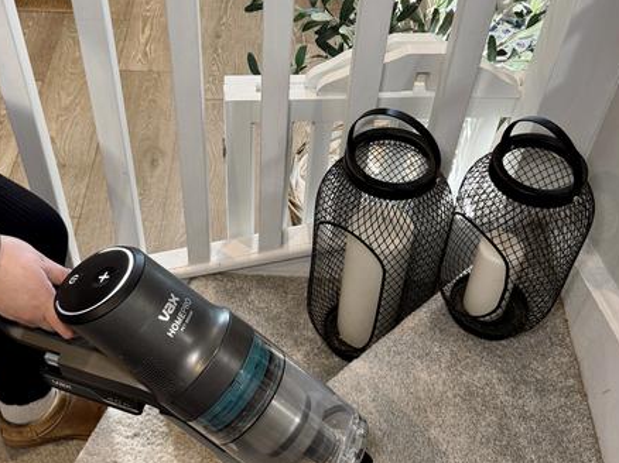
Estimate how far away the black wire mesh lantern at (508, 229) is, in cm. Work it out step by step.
Edge pixels: (560, 126), (467, 332)
Physical span ≈ 32.3 cm
Apparent span = √((560 - 467)² + (332 - 126)²) = 226 px
Focal length ≈ 770 px
Distance = focal length · physical span / apparent span = 770 · 32.3 / 226 = 110.0 cm
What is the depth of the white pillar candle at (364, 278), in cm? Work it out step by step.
Edge pixels: (387, 201), (355, 349)
Physical span ≈ 23.9 cm
Apparent span = √((387 - 355)² + (349 - 201)²) = 151 px
Distance = focal length · physical span / apparent span = 770 · 23.9 / 151 = 121.9 cm
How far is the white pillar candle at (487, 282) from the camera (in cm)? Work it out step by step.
Edge pixels: (490, 243), (473, 317)
Physical span ≈ 11.1 cm
Apparent span = √((490 - 473)² + (317 - 243)²) = 76 px
Distance = focal length · physical span / apparent span = 770 · 11.1 / 76 = 112.5 cm
